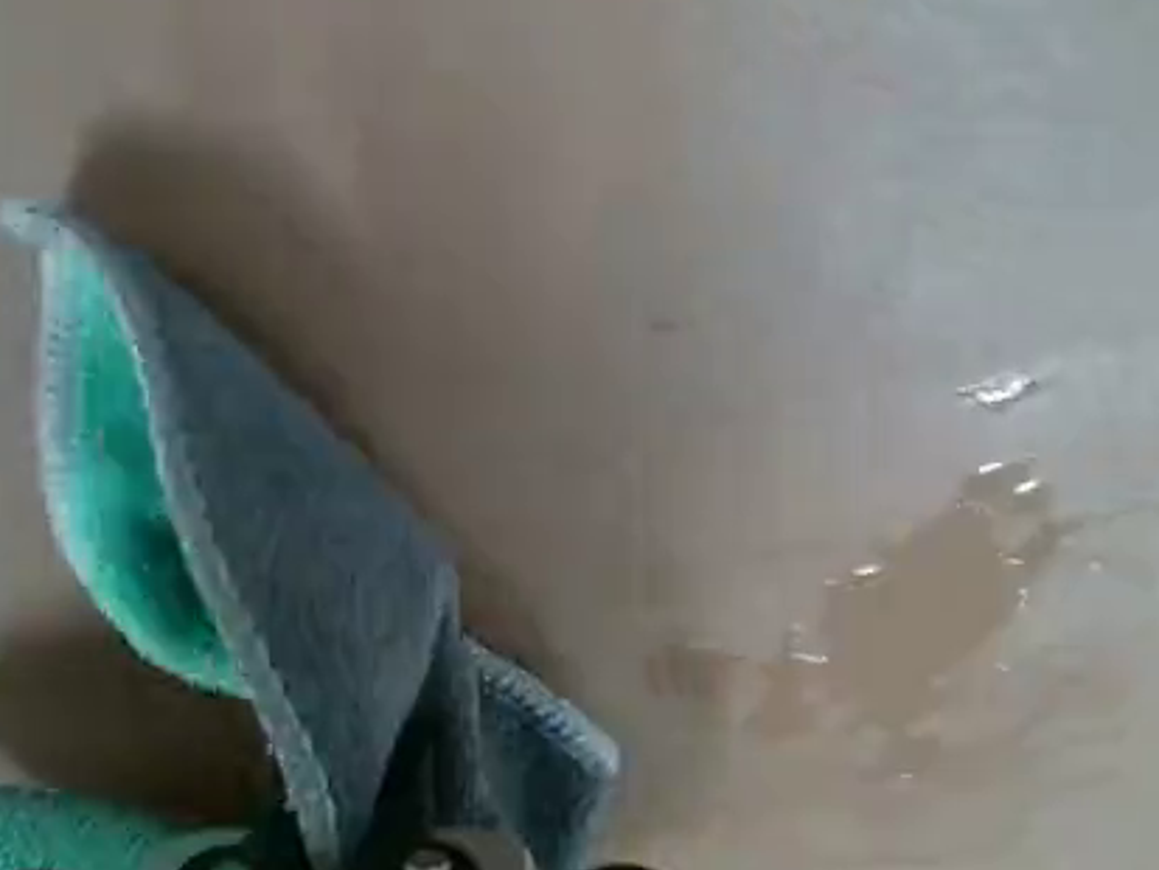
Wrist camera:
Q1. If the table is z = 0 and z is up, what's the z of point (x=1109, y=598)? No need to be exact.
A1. 0 mm

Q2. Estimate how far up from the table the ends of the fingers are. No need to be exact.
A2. 29 mm

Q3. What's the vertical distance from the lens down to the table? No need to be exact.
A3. 145 mm

